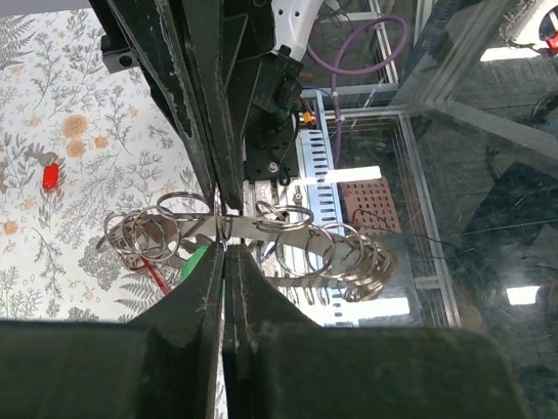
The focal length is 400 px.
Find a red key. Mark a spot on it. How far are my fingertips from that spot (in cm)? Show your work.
Where the fingertips would meet: at (222, 251), depth: about 14.9 cm
Red key: at (51, 171), depth: about 57.3 cm
Ahead = object depth - fingertip depth = 57.3 - 14.9 = 42.4 cm
Right of the fingertips: about -25.8 cm
Down from the fingertips: about -6.2 cm
Straight-line distance = sqrt(ahead^2 + right^2 + down^2) = sqrt(42.4^2 + (-25.8)^2 + (-6.2)^2) = 50.0 cm
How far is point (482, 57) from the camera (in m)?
0.61
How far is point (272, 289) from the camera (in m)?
0.10
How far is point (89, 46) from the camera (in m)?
0.66
